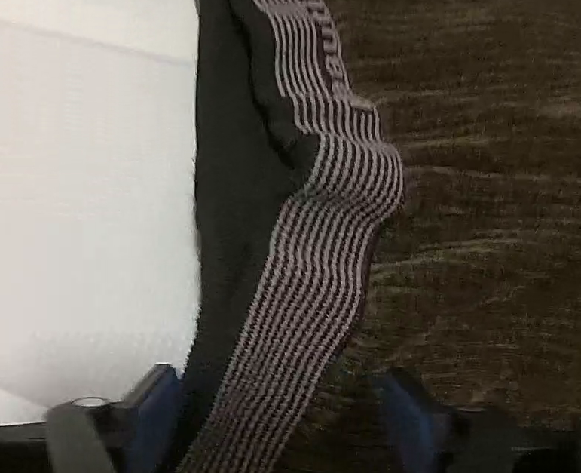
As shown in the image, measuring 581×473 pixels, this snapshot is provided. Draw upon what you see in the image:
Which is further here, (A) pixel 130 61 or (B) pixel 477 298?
(A) pixel 130 61

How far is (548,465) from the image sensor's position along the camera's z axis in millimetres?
87

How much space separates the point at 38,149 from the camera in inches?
8.09

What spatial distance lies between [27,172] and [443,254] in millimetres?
161

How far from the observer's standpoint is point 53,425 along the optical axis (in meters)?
0.090

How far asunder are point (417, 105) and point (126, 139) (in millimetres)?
117

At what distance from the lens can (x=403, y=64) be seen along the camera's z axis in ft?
0.731

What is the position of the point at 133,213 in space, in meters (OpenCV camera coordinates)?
(-0.059, -0.009, 0.207)

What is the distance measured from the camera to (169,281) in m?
0.204

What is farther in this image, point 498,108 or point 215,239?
point 498,108

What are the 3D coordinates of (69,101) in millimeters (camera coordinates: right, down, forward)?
(-91, -56, 213)

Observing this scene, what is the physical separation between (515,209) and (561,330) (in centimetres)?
5.1

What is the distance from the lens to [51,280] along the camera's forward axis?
0.637 ft

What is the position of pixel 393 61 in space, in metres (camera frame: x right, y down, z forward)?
(0.043, -0.073, 0.222)

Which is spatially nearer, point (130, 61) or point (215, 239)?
point (215, 239)

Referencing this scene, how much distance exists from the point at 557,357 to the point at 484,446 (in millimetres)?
128

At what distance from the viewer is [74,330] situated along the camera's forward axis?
19.1cm

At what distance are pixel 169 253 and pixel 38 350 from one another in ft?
0.202

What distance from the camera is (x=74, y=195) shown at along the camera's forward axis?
20.4cm

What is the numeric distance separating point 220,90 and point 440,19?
10.7 cm

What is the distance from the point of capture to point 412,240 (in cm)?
19.3
